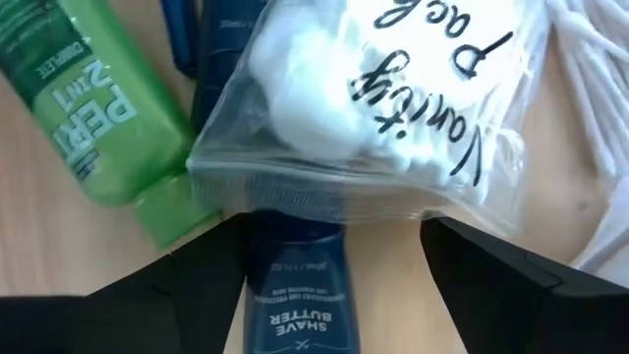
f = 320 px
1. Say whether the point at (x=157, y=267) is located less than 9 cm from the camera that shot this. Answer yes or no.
yes
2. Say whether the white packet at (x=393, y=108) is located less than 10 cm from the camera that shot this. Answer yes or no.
yes
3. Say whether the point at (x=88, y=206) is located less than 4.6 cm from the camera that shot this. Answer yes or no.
no
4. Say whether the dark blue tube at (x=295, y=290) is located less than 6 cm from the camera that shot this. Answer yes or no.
no
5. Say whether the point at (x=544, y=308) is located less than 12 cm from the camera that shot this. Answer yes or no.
yes
